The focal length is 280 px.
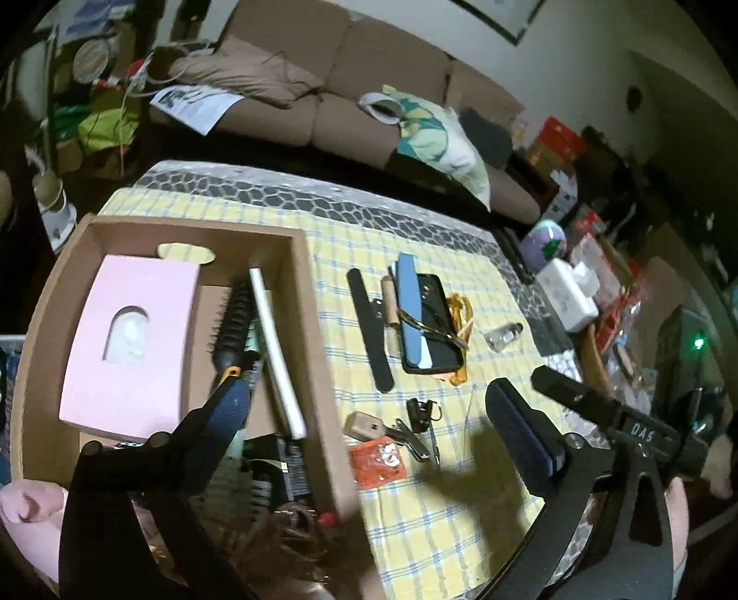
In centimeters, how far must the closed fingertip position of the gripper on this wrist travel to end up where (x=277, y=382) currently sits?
9.7

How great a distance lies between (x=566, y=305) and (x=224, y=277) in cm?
65.8

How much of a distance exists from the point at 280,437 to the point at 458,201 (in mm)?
1143

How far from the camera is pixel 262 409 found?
0.746 feet

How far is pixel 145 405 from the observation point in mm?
150

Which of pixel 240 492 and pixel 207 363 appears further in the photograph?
pixel 207 363

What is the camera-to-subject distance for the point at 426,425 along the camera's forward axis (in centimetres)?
27.2

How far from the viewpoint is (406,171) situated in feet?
3.19

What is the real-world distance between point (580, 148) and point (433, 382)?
7.598 feet

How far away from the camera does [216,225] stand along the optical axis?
0.740ft

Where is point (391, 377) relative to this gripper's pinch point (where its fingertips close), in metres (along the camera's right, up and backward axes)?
(0.028, -0.053, -0.173)

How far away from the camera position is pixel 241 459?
6.35 inches

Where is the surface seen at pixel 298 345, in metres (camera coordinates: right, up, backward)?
(-0.051, -0.036, -0.208)

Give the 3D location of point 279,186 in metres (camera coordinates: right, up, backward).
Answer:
(-0.152, 0.193, -0.456)

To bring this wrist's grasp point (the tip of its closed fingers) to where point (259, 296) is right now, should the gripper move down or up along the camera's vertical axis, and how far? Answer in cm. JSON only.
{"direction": "up", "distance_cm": 3.6}

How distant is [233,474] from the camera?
0.486 feet

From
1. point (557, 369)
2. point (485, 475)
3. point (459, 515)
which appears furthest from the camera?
point (557, 369)

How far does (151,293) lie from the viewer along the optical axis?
20.4cm

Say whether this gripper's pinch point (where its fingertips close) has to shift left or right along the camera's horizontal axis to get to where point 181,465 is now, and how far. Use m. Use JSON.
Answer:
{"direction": "left", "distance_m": 0.050}

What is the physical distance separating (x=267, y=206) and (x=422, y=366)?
32.7 centimetres

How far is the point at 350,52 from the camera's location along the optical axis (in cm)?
101.4

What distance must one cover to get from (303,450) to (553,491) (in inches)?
6.67

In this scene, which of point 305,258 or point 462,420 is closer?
point 305,258

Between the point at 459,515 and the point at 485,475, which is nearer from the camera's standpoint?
the point at 459,515

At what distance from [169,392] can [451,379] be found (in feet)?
1.01

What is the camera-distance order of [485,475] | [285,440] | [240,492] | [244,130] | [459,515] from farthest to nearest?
[244,130], [485,475], [459,515], [285,440], [240,492]

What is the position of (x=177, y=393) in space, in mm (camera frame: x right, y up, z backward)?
(-140, -71, -168)
